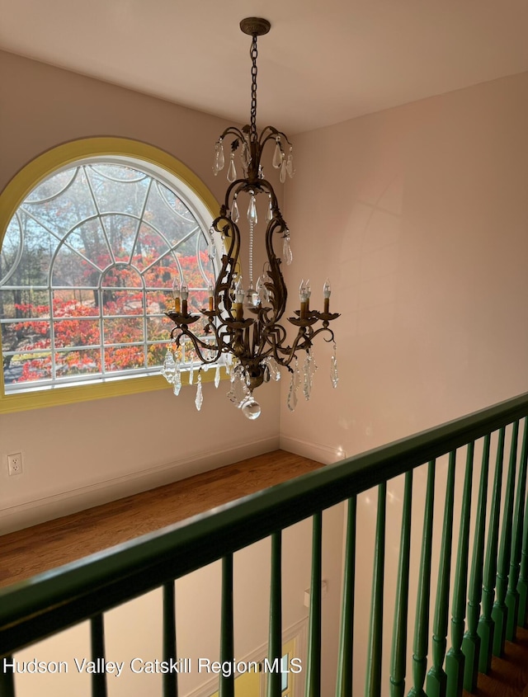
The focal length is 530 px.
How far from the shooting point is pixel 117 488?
3391 millimetres

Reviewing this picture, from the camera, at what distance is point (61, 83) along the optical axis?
9.57ft

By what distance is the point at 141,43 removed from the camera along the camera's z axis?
100 inches

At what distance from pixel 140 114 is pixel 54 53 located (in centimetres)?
65

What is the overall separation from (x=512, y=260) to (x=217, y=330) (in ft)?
5.94

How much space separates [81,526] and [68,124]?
7.52ft

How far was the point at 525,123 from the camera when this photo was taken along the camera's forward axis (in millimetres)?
2904

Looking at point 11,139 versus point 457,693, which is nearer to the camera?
point 457,693

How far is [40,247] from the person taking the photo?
3020mm

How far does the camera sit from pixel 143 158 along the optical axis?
3.29 meters

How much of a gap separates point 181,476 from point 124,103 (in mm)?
2476

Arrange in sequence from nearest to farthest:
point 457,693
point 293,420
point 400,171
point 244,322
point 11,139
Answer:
point 457,693 < point 244,322 < point 11,139 < point 400,171 < point 293,420

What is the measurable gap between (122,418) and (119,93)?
2001 millimetres

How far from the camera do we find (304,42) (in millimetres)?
2506

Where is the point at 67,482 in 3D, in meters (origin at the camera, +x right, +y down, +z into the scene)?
(-1.18, 0.80, 3.14)

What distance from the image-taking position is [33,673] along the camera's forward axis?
2.37 m

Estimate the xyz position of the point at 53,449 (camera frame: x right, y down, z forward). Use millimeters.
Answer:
(-1234, 589, 3074)

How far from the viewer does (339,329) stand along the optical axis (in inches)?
155

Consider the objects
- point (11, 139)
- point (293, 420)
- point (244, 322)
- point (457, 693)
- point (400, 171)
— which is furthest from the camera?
point (293, 420)

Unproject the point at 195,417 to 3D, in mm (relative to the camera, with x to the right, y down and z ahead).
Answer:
(-498, 501, 3801)

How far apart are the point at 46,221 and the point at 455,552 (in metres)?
3.22

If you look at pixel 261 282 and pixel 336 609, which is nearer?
pixel 261 282

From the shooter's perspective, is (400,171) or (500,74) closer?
(500,74)
